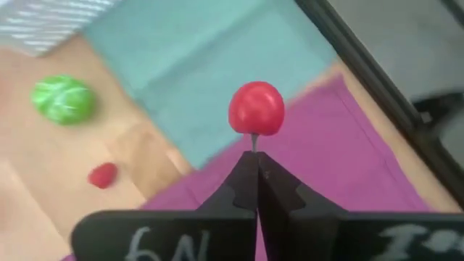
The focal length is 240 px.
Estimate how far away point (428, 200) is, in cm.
27.7
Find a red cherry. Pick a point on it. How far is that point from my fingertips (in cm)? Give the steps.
Where the fingertips would meet: at (254, 168), depth ~ 10.9 cm
Red cherry: at (257, 107), depth ~ 9.6 cm
Forward = object depth - fingertip depth = 9.6 - 10.9 = -1.3 cm
Right of the fingertips ~ 0.0 cm
Down from the fingertips ~ -2.7 cm
Straight-line distance = sqrt(forward**2 + right**2 + down**2) = sqrt((-1.3)**2 + 0.0**2 + (-2.7)**2) = 3.0 cm
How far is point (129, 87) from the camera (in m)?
0.270
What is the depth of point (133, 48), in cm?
27.4
